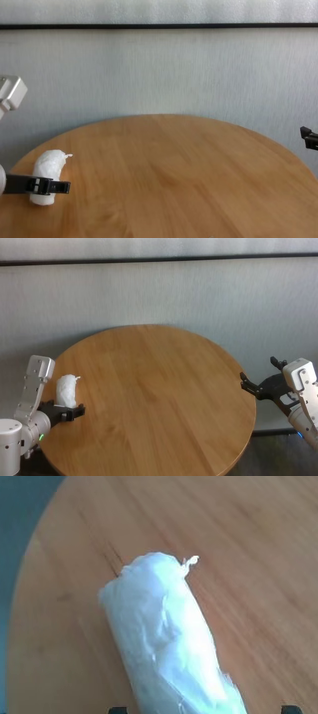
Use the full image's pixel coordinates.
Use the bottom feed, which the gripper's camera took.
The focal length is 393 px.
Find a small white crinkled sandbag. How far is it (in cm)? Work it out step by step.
Pixel: (176, 668)
Endpoints: (136, 696), (220, 669)
Size in pixels = sqrt((220 - 136)^2 + (696 - 669)^2) = 88 px
Physical size: about 3.9 cm
Depth = focal length * physical size / size in pixels = 393 * 3.9 / 88 = 17.4 cm
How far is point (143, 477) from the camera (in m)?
0.305
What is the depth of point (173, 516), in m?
0.281
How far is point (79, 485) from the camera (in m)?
0.303
